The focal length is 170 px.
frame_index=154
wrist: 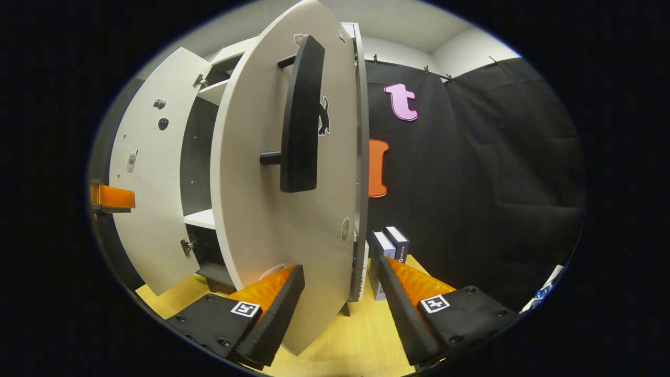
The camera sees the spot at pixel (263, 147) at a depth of eleven centimetres.
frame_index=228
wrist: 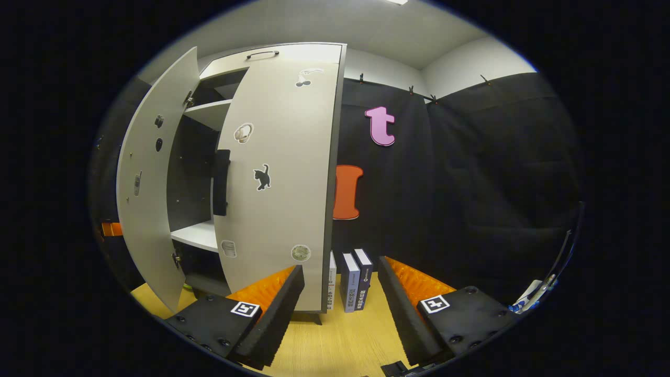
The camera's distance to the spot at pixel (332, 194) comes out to thirty-seven centimetres.
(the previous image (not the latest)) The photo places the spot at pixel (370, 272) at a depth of sixty-one centimetres.
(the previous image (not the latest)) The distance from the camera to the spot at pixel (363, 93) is twenty-nine centimetres.
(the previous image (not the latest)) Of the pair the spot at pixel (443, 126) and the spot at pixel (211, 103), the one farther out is the spot at pixel (443, 126).
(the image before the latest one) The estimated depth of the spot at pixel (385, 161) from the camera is eighty-one centimetres.
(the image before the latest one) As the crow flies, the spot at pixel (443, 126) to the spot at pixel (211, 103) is one hundred seventeen centimetres.
